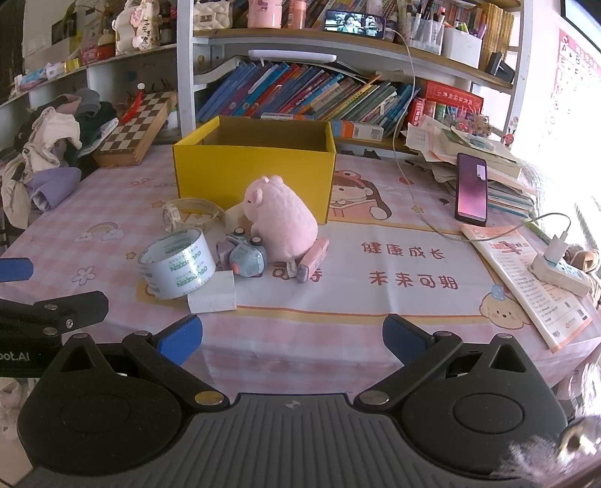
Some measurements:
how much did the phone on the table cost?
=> i can't tell what the phone cost just from a photo.
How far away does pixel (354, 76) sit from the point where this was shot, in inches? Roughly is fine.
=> 25
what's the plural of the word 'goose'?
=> the plural of 'goose' is 'geese'.
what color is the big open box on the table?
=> the open box is yellow.
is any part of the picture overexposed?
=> yes, the right side is washed out by bright light.
